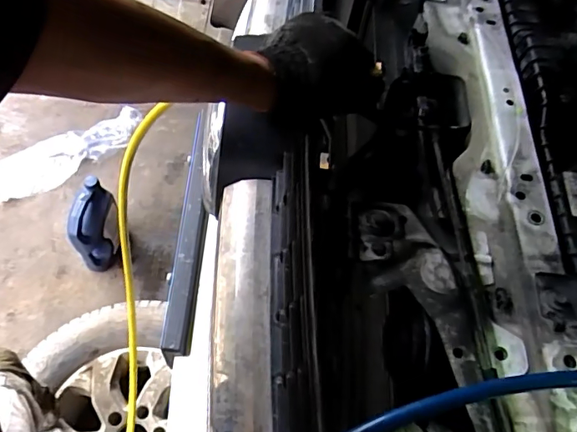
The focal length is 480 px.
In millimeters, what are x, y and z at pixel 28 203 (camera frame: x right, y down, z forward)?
(-839, -39, 1515)

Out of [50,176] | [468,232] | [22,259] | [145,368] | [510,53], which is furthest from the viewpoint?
[50,176]

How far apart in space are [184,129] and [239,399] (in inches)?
56.25

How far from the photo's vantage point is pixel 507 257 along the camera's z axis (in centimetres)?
41.3

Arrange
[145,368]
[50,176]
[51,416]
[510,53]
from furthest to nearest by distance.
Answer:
[50,176]
[145,368]
[51,416]
[510,53]

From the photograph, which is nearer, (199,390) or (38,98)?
(199,390)

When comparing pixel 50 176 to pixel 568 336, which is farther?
pixel 50 176

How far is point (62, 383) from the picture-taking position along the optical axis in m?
1.121

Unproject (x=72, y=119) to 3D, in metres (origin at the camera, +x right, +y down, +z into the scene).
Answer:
(-0.779, -0.347, 1.698)

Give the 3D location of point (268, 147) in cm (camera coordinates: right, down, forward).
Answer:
(-1.9, -6.4, 44.7)

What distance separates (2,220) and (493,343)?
1519 mm

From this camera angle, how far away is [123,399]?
1134 millimetres

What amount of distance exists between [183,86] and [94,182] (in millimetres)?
1103

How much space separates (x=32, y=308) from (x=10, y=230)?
0.885 ft

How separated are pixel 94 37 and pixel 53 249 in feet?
4.456

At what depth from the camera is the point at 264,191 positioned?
0.458 meters

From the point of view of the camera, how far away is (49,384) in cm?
111.6

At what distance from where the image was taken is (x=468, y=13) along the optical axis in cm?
51.6

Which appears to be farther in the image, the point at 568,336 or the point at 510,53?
the point at 510,53

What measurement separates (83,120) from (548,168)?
5.279 feet

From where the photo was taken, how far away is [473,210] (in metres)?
0.428

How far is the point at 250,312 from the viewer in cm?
40.8

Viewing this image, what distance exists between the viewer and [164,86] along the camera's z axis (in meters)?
0.317
